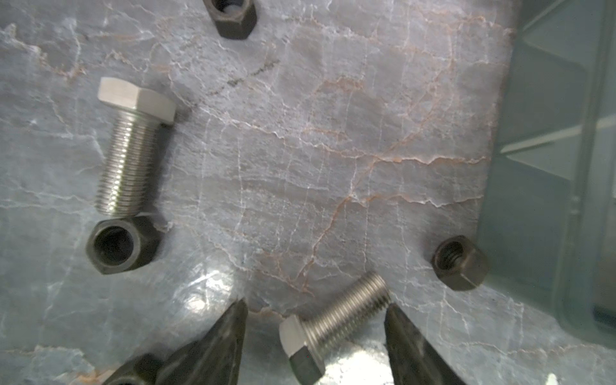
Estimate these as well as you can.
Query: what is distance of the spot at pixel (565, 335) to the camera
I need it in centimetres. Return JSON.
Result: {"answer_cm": 11.7}
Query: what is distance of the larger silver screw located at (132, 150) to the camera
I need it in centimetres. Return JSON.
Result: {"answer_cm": 8.8}
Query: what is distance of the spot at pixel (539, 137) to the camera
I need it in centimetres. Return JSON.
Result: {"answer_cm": 8.9}
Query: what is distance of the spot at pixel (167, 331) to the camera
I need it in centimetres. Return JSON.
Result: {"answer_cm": 9.7}
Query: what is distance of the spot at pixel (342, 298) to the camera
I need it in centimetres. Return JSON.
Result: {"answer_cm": 10.3}
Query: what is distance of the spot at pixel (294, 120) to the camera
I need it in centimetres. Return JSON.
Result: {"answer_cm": 10.9}
